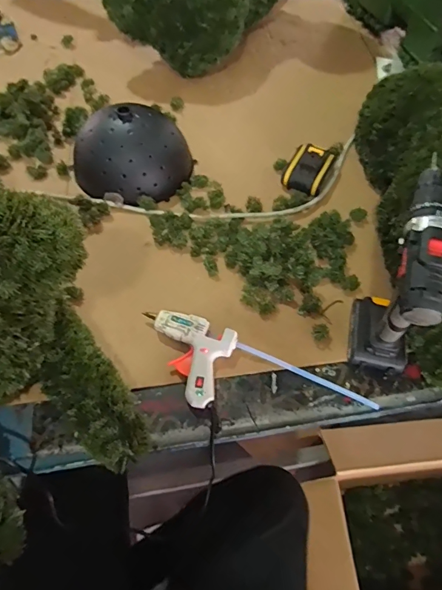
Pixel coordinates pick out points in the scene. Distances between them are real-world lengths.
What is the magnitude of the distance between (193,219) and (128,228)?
10.9 cm

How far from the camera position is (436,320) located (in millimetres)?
432

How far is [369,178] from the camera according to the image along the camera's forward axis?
79.5 cm

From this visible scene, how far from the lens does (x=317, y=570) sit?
0.86m

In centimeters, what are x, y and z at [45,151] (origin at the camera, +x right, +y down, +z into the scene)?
(-32.1, -26.4, 80.7)

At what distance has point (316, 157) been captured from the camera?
0.77m

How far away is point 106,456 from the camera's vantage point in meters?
0.48

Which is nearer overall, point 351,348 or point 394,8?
point 351,348

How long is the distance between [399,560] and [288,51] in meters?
1.33

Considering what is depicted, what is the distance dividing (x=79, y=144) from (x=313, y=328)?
499 millimetres

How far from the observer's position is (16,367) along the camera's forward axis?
47.6 cm

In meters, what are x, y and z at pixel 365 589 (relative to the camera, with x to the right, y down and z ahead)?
(0.362, 0.733, 1.031)

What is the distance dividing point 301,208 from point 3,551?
629 millimetres

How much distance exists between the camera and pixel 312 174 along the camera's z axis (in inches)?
30.07

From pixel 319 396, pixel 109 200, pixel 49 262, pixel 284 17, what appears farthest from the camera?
pixel 284 17

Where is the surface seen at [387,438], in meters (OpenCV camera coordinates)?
(0.428, 0.369, 1.061)

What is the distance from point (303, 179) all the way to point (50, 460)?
0.59 m

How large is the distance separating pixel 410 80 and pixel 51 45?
82.3 cm

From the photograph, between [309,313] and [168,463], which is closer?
[309,313]

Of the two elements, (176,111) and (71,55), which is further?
(71,55)

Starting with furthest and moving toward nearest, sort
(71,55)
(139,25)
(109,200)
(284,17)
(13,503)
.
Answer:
(284,17) > (71,55) > (139,25) > (109,200) > (13,503)

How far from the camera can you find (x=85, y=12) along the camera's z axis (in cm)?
111.4

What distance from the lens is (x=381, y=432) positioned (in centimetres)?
108.6
